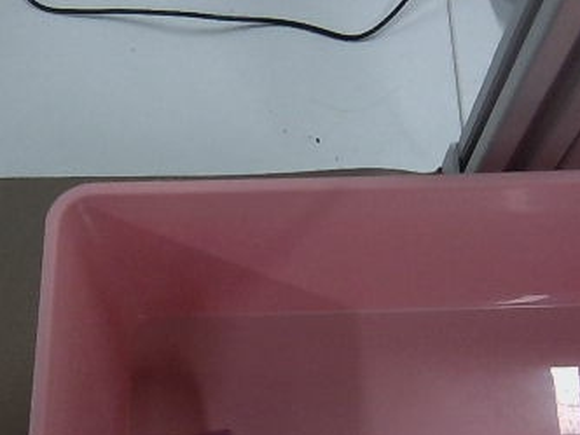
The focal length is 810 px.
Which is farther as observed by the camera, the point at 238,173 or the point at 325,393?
the point at 238,173

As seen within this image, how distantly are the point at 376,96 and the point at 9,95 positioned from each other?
0.237 m

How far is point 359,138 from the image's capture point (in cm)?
51.8

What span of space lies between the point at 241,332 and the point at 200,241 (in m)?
0.069

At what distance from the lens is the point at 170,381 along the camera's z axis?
1.091 ft

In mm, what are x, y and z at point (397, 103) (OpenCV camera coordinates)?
(68, -72, 531)

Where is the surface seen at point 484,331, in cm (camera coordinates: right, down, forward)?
(8.2, 4.8, 34.6)

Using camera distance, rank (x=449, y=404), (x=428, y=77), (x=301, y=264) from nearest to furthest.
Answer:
(x=301, y=264) → (x=449, y=404) → (x=428, y=77)

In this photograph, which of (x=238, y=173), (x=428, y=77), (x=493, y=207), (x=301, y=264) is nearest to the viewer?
(x=493, y=207)

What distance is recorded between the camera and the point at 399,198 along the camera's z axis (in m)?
0.269

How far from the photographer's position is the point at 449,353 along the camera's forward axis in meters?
0.342

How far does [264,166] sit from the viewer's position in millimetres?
507

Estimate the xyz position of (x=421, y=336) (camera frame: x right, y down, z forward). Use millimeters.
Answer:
(56, 51, 345)

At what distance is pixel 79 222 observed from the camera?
10.37 inches

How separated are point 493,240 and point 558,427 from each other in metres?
0.089

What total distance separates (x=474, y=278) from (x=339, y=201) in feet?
0.285

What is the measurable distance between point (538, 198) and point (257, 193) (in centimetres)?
9.3

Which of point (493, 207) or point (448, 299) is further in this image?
point (448, 299)

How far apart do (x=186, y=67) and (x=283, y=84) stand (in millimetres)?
66

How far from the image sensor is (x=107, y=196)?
261 millimetres

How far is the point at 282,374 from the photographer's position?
33.6 centimetres

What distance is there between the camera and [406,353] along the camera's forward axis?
13.43 inches

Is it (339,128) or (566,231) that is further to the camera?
(339,128)
